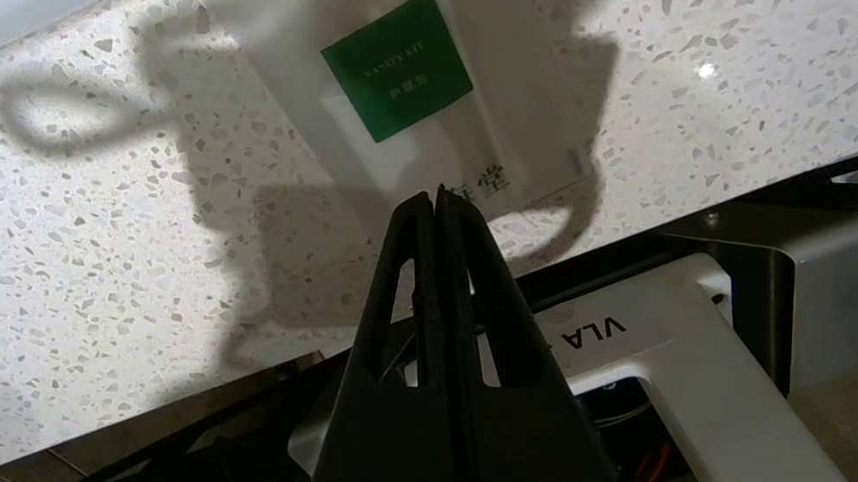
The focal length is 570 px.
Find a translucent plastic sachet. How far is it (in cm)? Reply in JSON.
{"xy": [439, 52], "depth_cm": 13.7}
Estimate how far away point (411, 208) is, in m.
0.13
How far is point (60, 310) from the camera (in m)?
0.18
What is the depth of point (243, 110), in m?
0.14
